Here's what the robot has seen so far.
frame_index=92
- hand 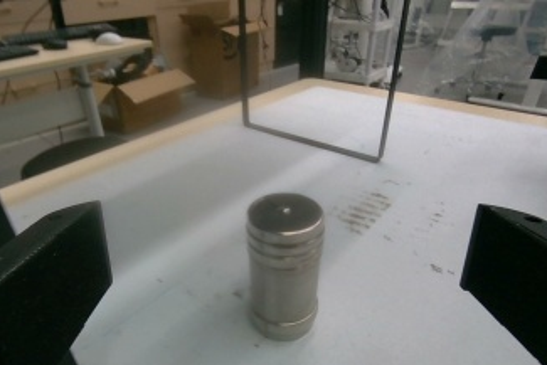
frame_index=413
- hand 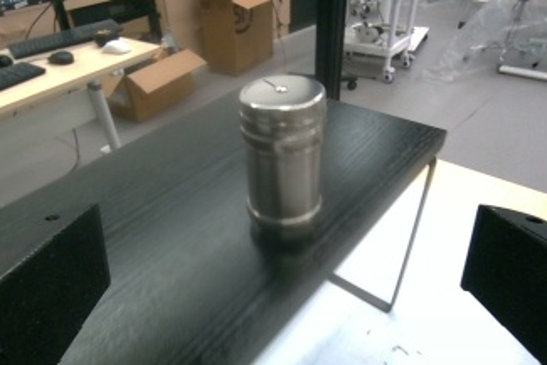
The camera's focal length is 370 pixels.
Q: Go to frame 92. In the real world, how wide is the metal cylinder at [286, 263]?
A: 3.6 cm.
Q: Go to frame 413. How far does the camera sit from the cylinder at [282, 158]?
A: 17.0 cm.
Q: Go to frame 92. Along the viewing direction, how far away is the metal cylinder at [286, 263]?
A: 18.2 cm.
